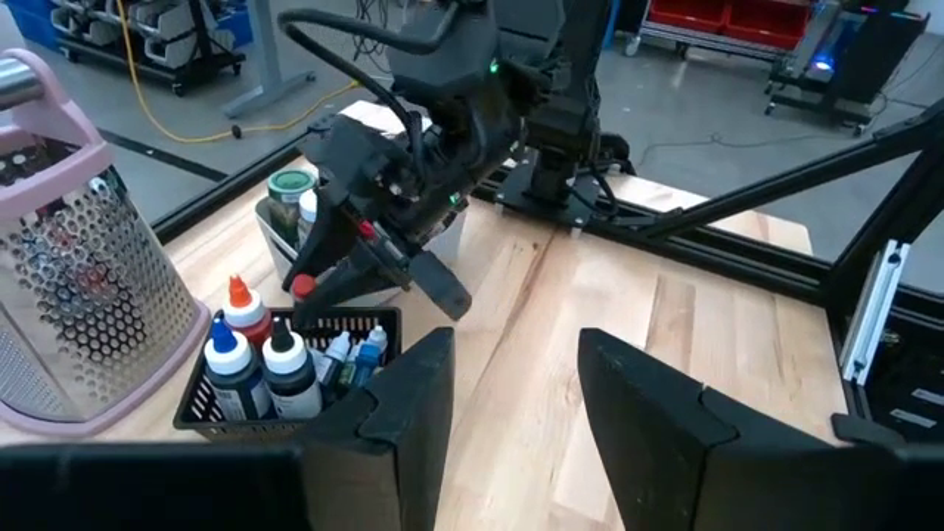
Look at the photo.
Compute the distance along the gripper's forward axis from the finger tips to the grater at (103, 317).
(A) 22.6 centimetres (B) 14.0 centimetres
(A)
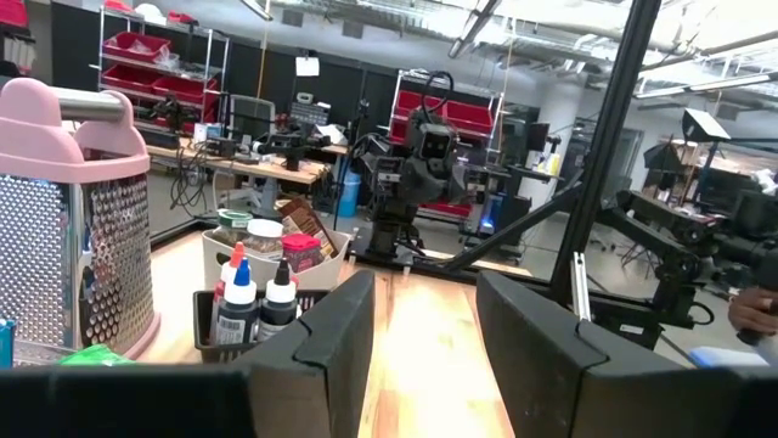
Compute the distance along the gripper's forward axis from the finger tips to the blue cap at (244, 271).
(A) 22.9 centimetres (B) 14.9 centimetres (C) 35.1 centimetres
(A)
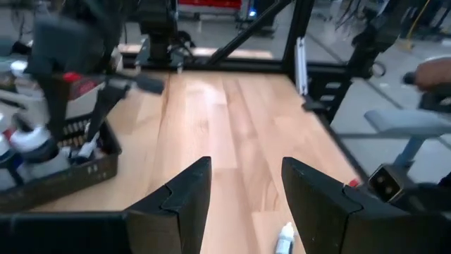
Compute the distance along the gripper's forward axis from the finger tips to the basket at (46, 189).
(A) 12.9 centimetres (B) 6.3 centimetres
(A)
